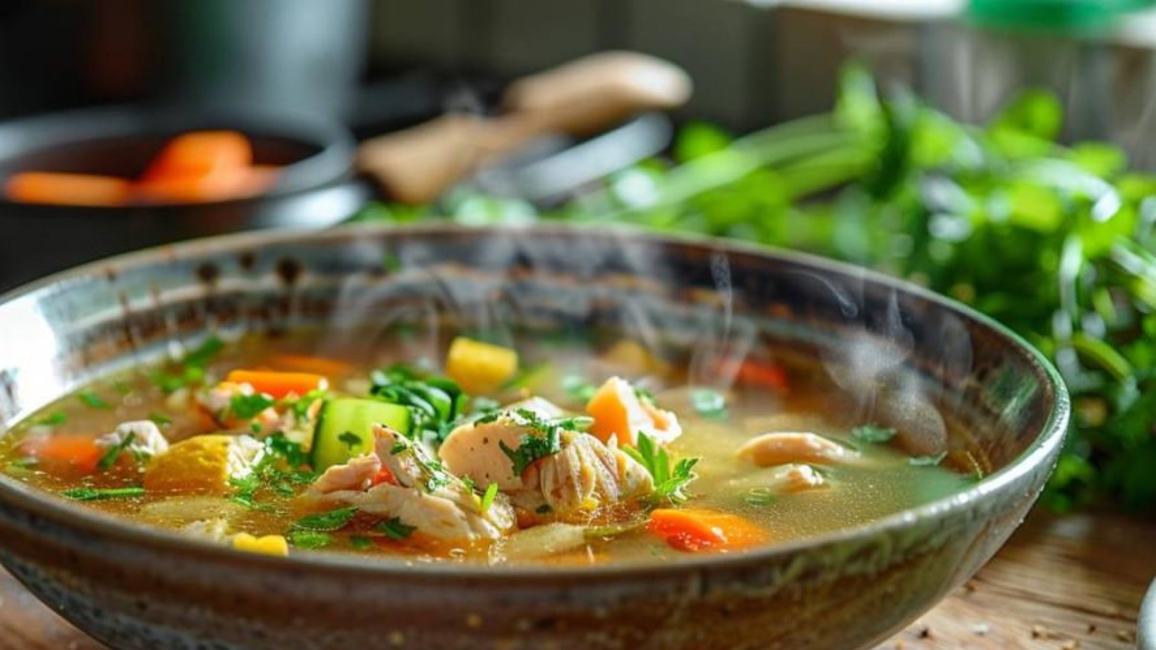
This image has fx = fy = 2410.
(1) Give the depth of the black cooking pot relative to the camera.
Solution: approximately 81.0cm
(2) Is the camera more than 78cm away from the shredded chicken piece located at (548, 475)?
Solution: no
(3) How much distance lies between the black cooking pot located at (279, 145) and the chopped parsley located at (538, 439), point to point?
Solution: approximately 34.1cm
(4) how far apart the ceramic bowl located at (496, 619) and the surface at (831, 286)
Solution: approximately 17.7cm
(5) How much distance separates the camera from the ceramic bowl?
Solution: approximately 40.6cm
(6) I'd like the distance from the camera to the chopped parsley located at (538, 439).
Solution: approximately 49.4cm
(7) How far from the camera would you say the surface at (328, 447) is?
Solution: approximately 51.8cm
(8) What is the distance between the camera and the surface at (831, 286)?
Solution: approximately 55.0cm
